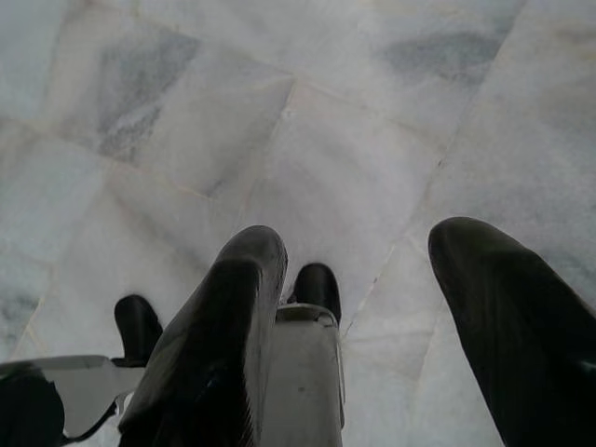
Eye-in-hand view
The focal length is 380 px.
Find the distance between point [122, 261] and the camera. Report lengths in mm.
663 millimeters

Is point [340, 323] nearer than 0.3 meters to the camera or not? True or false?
False

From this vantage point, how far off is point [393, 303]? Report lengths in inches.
24.3 inches

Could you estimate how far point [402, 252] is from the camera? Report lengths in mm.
614 millimeters

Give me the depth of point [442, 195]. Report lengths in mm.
608 millimeters

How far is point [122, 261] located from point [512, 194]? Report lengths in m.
0.669 meters

